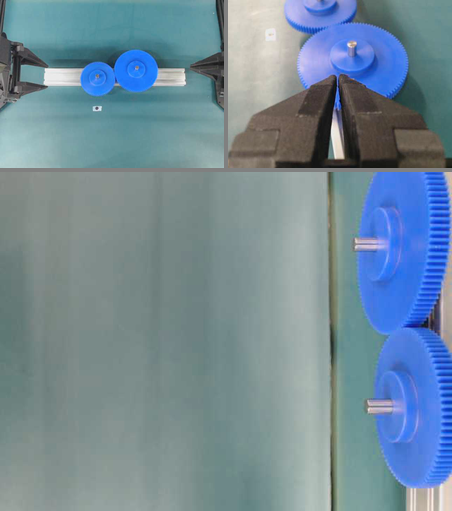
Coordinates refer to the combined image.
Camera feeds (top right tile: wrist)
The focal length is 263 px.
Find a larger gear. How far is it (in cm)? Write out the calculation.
Pixel: (384, 71)
Endpoints: (299, 51), (408, 64)
Size in pixels = sqrt((408 - 299)**2 + (64 - 51)**2) = 110 px
True size ~ 14.8 cm
Depth = focal length * true size / size in pixels = 263 * 14.8 / 110 = 35.4 cm
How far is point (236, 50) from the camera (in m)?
0.453
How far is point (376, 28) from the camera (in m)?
0.392
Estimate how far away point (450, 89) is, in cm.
38.1
